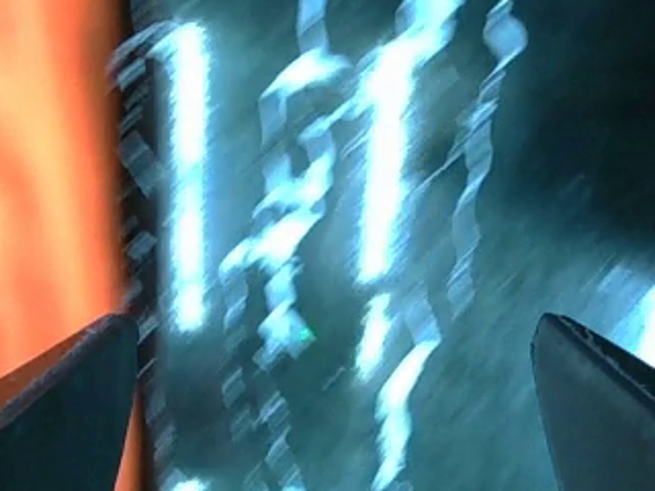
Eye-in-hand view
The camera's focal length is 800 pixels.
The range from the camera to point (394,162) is 19.0 cm.
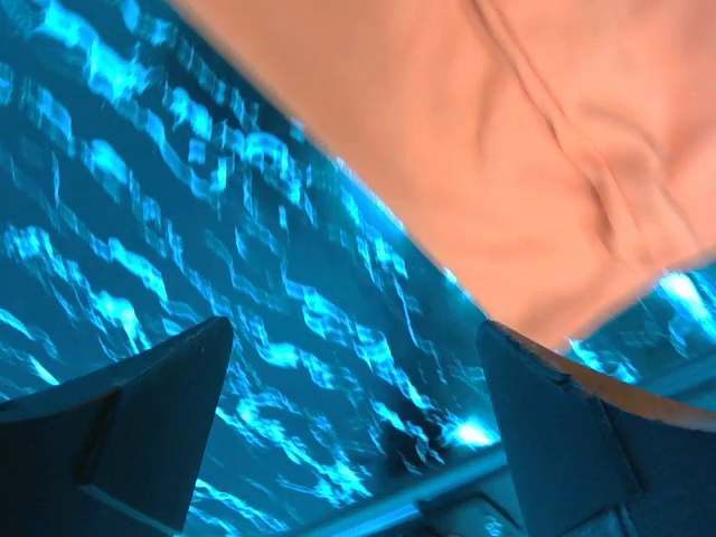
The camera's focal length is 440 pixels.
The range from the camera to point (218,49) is 24.7 cm.
